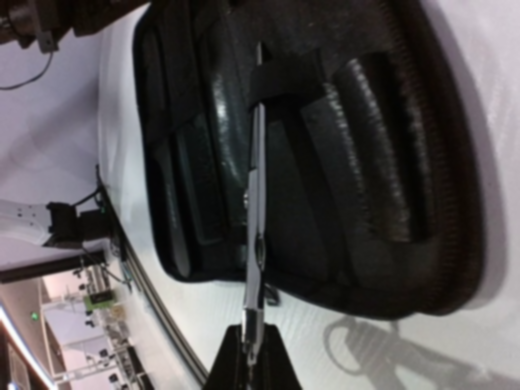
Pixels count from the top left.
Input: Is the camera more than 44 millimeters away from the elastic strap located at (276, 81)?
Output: yes
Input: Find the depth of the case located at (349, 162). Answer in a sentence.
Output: In this image, the depth of the case located at (349, 162) is roughly 93 millimeters.
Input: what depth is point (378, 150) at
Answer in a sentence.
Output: Point (378, 150) has a depth from the camera of 77 millimeters.
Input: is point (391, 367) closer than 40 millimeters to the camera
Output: no
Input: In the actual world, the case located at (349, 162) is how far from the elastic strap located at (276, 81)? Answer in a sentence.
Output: The estimated distance from the elastic strap located at (276, 81) to the case located at (349, 162) is 42 millimeters.
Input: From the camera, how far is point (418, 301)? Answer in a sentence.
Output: Looking through the camera, point (418, 301) is about 78 millimeters away.
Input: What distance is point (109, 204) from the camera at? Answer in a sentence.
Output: The depth of point (109, 204) is 530 millimeters.
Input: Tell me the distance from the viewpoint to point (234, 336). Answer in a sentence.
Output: From the lens, point (234, 336) is about 81 millimeters away.
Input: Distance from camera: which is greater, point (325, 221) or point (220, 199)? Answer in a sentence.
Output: Between point (325, 221) and point (220, 199), the object deeper in the scene is point (220, 199).
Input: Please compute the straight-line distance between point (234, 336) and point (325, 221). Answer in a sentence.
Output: Taking depth into account, point (234, 336) and point (325, 221) are 56 millimeters apart.
